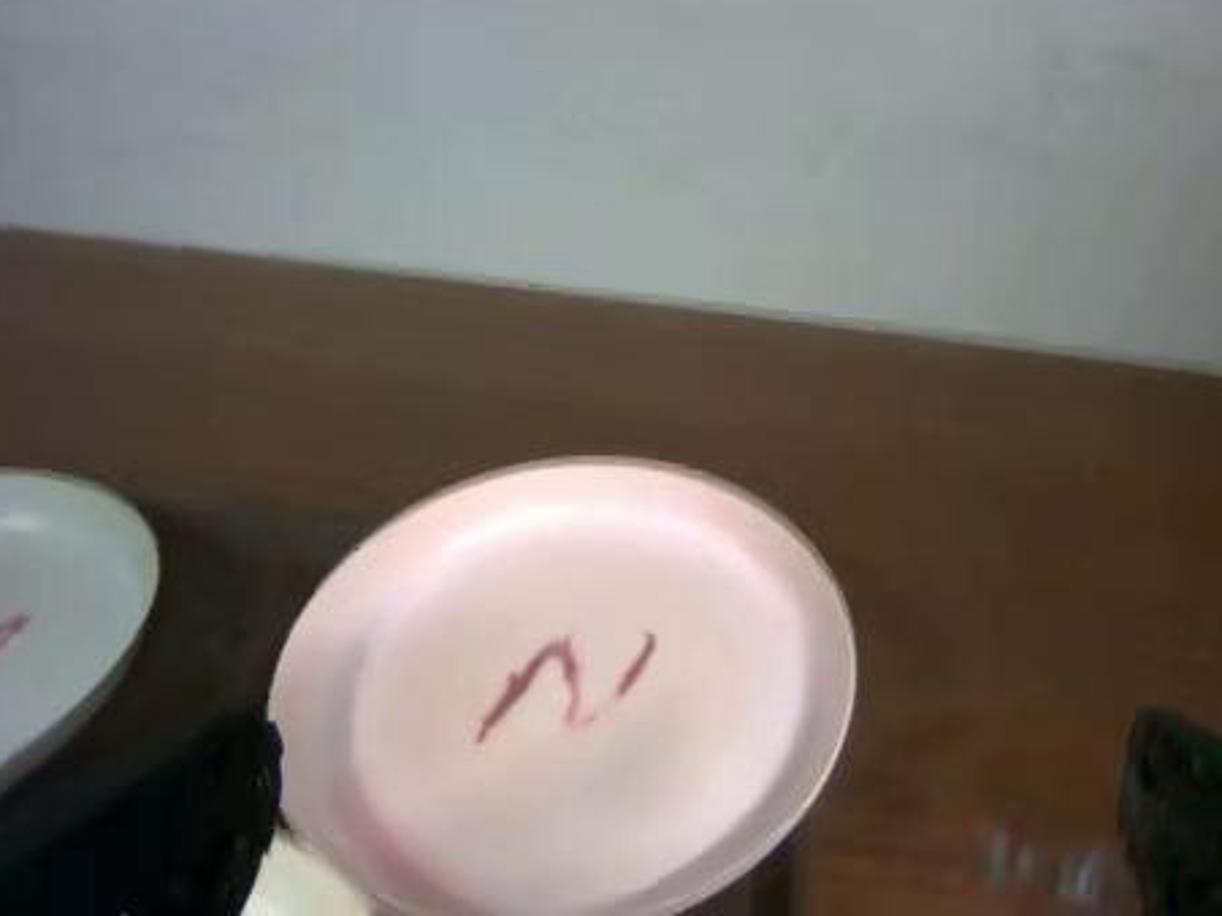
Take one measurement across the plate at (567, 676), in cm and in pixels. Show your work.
Real span ≈ 18.6 cm
Edge pixels: (272, 688), (852, 688)
Span in pixels = 852 - 272 = 580 px
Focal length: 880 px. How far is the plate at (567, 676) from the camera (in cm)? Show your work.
Distance from the camera = focal length * real span / span in pixels = 880 * 18.6 / 580 = 28.2 cm
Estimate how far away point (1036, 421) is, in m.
0.533
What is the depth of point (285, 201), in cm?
62.7
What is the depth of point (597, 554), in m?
0.352
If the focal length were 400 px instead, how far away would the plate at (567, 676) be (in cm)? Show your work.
Distance from the camera = focal length * real span / span in pixels = 400 * 18.6 / 580 = 12.8 cm
